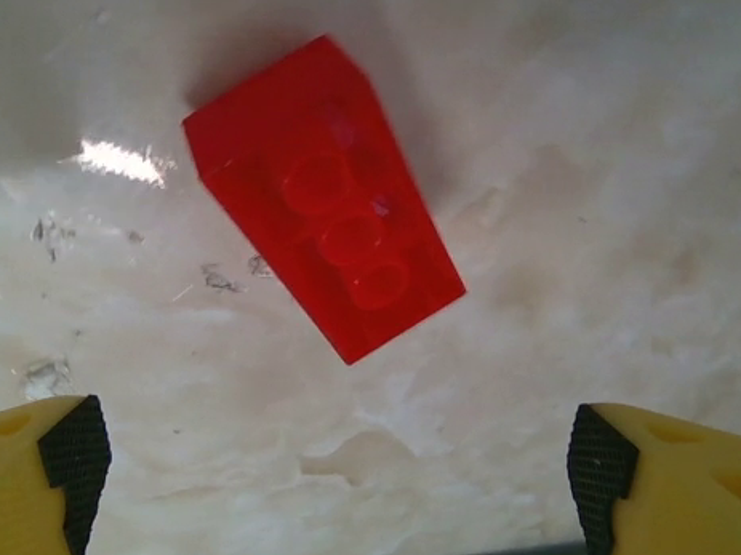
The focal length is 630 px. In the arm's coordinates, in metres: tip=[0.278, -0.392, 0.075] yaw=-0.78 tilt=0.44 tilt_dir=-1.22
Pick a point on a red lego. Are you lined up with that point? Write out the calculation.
Red lego: at (324, 200)
Going straight down, the gripper lands at: (268, 282)
Error right in the image ≈ 0.012 m
Error up in the image ≈ 0.016 m
Image right, in the arm's axes = (cos(yaw), sin(yaw)) = (cos(-0.78), sin(-0.78)) = (0.711, -0.703)
Image up, in the arm's axes = (-sin(yaw), cos(yaw)) = (0.703, 0.711)
Move = error right × image right + error up × image up = 0.012 × (0.711, -0.703) + 0.016 × (0.703, 0.711) = (0.020, 0.003) m
Goal = tip + move = (0.278, -0.392) + (0.020, 0.003) = (0.298, -0.389) m
Length of the move = √(0.020² + 0.003²) = 0.02022 m
Lined up (within 0.02 m)? 0.02022 ≥ 0.02, so no
